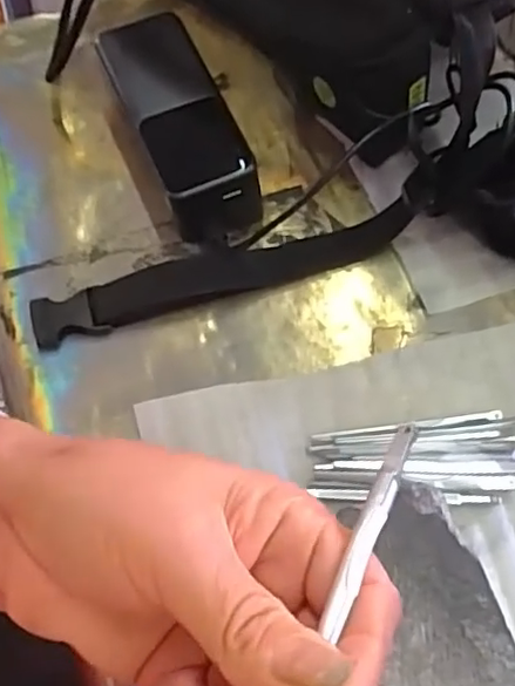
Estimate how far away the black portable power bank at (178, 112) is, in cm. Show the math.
Endpoints: (135, 20), (234, 233)
Physical span ≈ 14.0 cm
Apparent span = √((234 - 135)² + (233 - 20)²) = 235 px
Focal length ≈ 680 px
Distance = focal length · physical span / apparent span = 680 · 14.0 / 235 = 40.5 cm
